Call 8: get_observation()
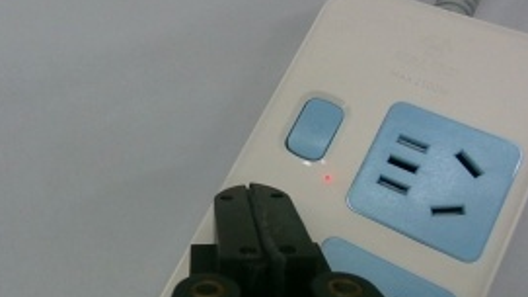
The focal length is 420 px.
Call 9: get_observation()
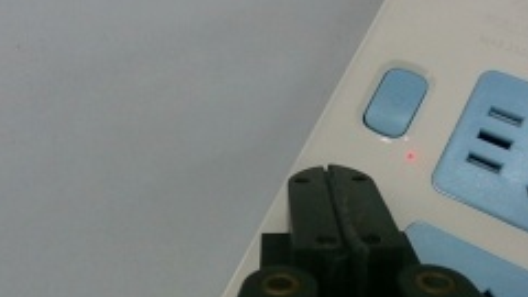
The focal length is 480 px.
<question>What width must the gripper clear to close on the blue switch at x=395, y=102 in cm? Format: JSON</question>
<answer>{"result_cm": 1.1}</answer>
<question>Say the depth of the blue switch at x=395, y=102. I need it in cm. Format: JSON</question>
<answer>{"result_cm": 11.8}</answer>
